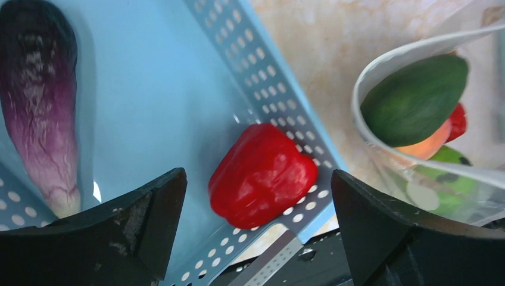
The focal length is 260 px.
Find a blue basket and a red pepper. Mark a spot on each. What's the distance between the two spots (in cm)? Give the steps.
Blue basket: pixel (184, 75), depth ~ 23.4 cm
Red pepper: pixel (264, 177), depth ~ 20.1 cm
Gap in the image plane ~ 11.3 cm
Depth gap = 23.4 - 20.1 = 3.3 cm
Total distance = sqrt(gap in the image plane**2 + depth gap**2) = sqrt(11.3**2 + 3.3**2) = 11.8 cm
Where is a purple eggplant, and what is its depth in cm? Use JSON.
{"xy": [37, 36], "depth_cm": 16.6}
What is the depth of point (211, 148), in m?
0.247
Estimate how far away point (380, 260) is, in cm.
8.9
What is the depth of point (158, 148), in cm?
23.1
